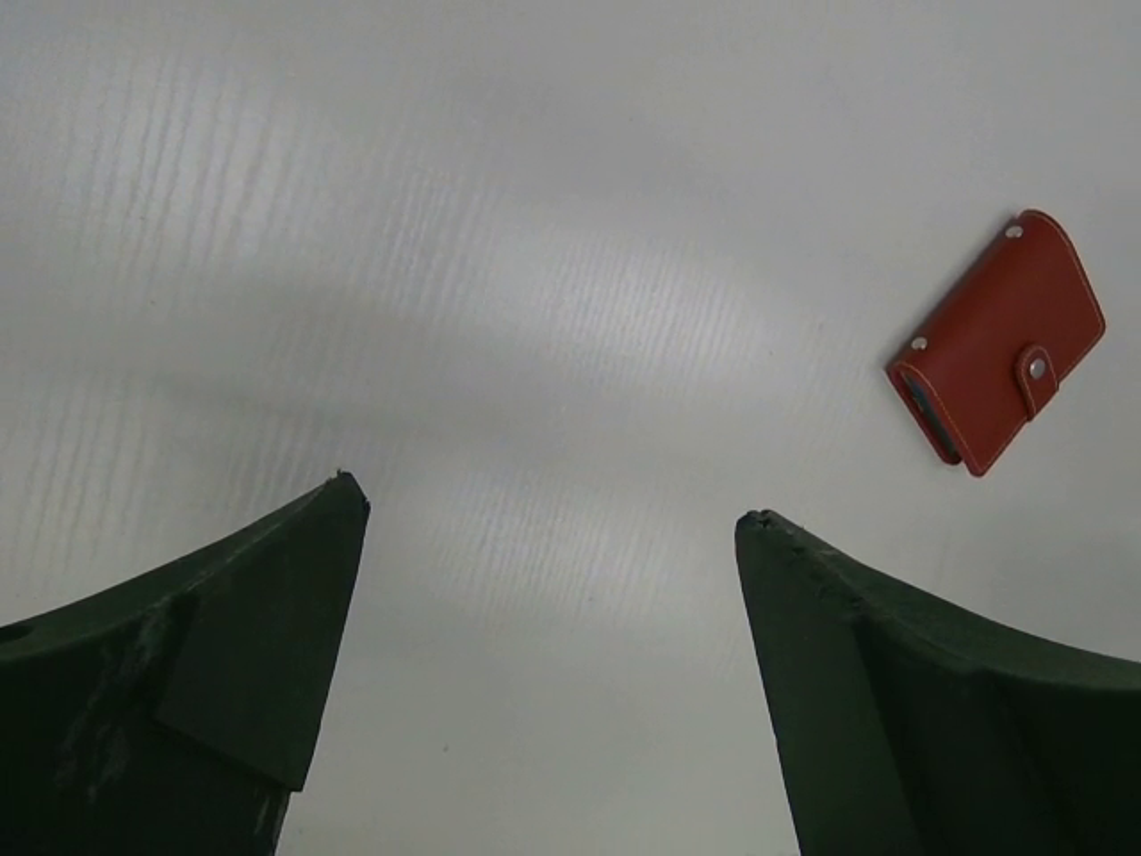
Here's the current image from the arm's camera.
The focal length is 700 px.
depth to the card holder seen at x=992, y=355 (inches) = 12.5
